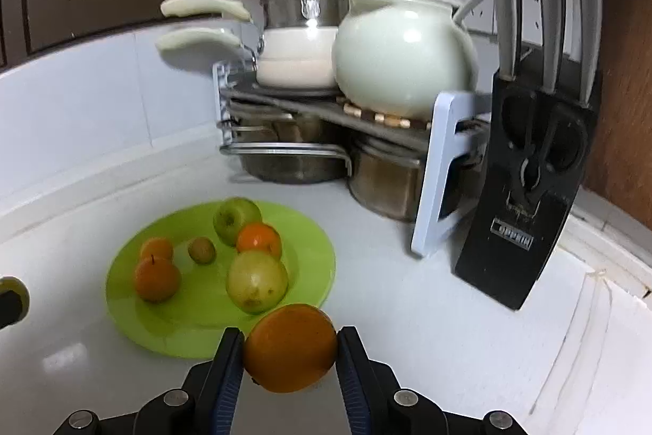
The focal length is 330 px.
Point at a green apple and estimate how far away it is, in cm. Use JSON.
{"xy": [233, 214], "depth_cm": 31.5}
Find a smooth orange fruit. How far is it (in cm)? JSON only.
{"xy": [292, 346], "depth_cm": 10.3}
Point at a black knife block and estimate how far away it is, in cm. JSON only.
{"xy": [540, 134], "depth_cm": 17.0}
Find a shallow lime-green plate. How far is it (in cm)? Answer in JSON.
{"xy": [180, 327], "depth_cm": 24.6}
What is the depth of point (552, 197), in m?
0.198
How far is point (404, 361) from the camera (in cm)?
22.6
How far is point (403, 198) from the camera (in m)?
0.358
